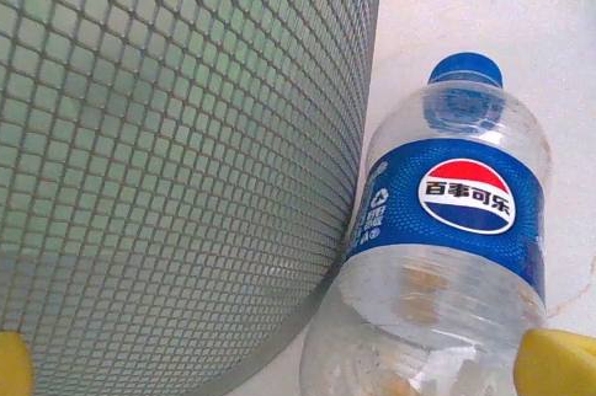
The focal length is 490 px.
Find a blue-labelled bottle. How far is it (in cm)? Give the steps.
Pixel: (447, 263)
Opposite edges: (345, 261), (543, 265)
Size in pixels = sqrt((543 - 345)**2 + (265 - 261)**2) = 198 px
Real size ~ 5.2 cm
Distance from the camera = focal length * real size / size in pixels = 490 * 5.2 / 198 = 12.9 cm
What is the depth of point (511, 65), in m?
0.26
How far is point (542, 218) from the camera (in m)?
0.14
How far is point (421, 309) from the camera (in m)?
0.11
